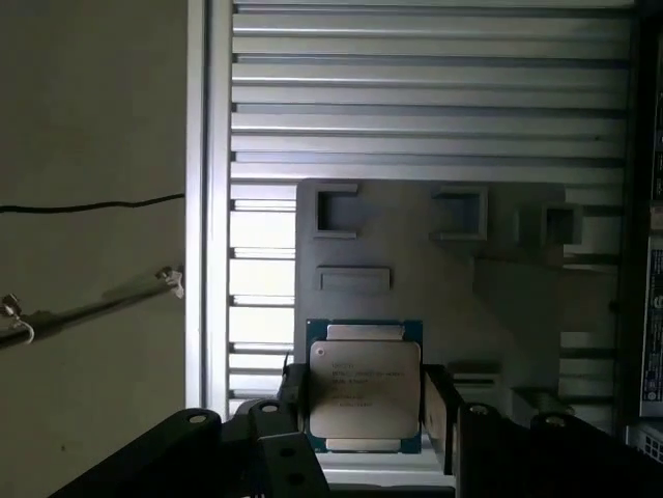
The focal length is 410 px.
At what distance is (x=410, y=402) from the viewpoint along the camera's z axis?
15.6 centimetres

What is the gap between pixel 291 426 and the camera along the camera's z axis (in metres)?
0.105

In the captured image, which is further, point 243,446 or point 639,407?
point 639,407

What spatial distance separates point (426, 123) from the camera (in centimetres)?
33.2

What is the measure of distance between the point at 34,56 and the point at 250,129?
1178mm

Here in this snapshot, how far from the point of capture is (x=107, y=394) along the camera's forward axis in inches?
45.67

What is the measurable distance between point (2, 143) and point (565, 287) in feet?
4.677

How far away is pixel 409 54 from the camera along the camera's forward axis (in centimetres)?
33.0

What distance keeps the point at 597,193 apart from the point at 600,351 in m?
0.131

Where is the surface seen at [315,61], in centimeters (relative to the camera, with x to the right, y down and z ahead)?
(-1.4, -15.6, 33.1)

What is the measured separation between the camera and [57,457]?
1182 mm

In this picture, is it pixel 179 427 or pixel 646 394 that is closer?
pixel 179 427

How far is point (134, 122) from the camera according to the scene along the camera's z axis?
1.124 metres

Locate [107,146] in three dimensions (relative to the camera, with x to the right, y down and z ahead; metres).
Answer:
(-0.626, -0.298, 1.128)

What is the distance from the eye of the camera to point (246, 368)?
0.342m

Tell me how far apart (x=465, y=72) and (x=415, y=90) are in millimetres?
43

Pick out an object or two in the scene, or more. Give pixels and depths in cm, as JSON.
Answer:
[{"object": "ribbed aluminium table", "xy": [415, 103], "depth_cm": 33.1}, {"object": "cpu", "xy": [364, 382], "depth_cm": 15.6}, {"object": "flat grey plastic fixture plate", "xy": [415, 279], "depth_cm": 33.1}]

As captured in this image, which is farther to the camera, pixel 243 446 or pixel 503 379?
pixel 503 379
